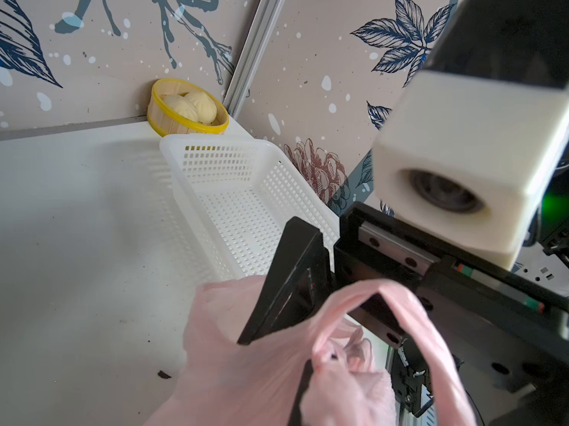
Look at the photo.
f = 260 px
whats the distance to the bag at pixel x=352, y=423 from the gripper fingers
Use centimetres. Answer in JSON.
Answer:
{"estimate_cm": 3.0}
